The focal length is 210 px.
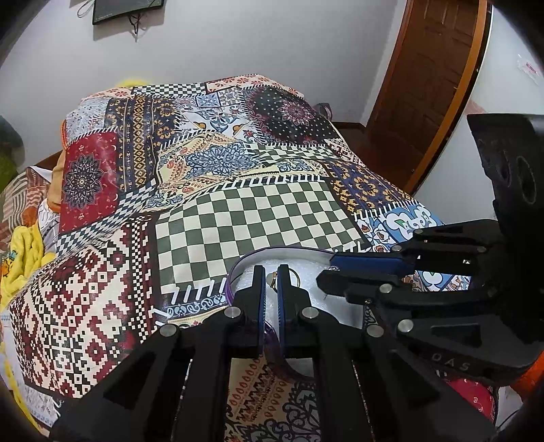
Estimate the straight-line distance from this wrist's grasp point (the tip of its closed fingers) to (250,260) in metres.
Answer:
0.021

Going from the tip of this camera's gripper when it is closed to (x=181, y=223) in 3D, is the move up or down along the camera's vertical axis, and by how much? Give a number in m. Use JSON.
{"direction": "up", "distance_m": 0.031}

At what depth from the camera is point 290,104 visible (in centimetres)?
55.3

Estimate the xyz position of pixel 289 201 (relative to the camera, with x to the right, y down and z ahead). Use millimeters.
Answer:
(19, -19, 225)

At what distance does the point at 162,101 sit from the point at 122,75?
782mm

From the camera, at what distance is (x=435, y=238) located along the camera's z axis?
0.114 meters

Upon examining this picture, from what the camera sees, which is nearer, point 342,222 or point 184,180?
point 342,222

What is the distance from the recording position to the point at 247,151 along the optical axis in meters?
0.349

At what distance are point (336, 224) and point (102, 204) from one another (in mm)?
405

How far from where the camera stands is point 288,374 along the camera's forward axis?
4.24 inches

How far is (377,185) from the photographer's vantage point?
300 millimetres

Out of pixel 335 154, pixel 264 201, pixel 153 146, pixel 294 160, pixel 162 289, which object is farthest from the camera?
pixel 335 154

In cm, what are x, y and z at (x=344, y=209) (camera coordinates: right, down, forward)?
(8.6, -1.1, 24.1)

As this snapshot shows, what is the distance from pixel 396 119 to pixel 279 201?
1.901m

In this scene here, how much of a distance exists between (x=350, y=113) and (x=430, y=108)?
0.824 metres

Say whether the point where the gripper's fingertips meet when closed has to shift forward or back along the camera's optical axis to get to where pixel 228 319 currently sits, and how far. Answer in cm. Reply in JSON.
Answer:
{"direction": "back", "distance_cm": 5.7}

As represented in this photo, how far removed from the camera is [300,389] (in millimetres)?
107

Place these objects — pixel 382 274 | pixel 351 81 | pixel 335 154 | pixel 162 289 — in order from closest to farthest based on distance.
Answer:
pixel 382 274 → pixel 162 289 → pixel 335 154 → pixel 351 81

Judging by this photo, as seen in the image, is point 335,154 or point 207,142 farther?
point 335,154

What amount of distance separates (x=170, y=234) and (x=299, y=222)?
0.125m

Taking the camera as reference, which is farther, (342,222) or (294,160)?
(294,160)

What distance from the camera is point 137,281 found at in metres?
0.143

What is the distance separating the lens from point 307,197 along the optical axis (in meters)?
0.235

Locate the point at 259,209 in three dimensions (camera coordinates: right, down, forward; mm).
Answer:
(-14, -10, 211)

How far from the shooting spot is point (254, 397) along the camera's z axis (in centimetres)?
9.8

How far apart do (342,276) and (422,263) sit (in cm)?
5.7

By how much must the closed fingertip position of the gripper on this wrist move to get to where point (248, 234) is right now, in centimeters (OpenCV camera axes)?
(-2.2, -2.0, 6.3)
